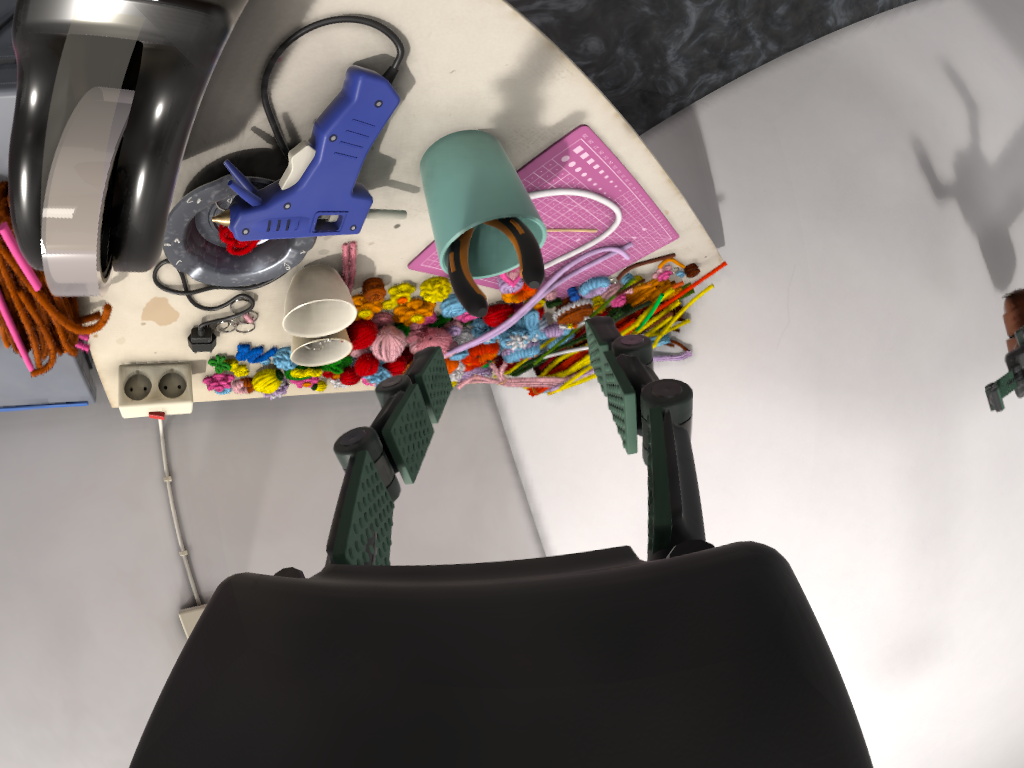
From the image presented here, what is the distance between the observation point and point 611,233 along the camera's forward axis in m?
0.425

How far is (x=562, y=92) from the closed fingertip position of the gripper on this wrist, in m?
0.200

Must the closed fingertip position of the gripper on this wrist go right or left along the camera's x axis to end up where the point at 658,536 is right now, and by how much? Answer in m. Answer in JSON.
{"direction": "right", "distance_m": 0.027}

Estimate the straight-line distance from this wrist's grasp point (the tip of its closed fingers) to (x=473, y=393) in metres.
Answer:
0.881

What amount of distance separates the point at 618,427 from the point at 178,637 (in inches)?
27.36

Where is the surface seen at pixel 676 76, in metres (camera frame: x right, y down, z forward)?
(0.349, -0.653, 0.589)

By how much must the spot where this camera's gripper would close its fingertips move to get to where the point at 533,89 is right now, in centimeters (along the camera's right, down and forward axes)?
(1.3, -18.8, 3.3)

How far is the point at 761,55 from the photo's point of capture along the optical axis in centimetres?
51.5

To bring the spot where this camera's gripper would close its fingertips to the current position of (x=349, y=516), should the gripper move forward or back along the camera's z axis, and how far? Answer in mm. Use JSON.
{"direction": "back", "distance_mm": 84}

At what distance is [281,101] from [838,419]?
34.88 inches

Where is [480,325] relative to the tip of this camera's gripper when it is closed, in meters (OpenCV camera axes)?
(-0.046, -0.078, 0.376)

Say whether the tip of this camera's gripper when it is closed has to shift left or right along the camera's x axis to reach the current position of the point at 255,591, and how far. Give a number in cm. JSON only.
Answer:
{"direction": "left", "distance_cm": 4.2}

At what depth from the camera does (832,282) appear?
1.799 feet

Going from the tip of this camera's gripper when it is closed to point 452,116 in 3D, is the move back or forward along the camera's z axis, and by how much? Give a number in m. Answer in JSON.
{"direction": "forward", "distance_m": 0.039}

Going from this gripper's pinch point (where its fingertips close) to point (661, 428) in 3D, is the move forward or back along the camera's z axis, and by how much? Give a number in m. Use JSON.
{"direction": "back", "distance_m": 0.077}

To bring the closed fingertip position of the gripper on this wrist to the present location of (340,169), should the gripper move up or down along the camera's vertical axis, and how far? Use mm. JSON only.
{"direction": "up", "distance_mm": 115}

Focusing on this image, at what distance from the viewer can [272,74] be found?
0.129 m

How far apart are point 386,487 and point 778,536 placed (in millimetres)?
830

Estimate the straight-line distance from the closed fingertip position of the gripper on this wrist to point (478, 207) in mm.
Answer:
104

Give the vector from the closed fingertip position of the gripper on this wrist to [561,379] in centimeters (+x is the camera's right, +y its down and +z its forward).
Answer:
(9.9, -0.4, 61.4)
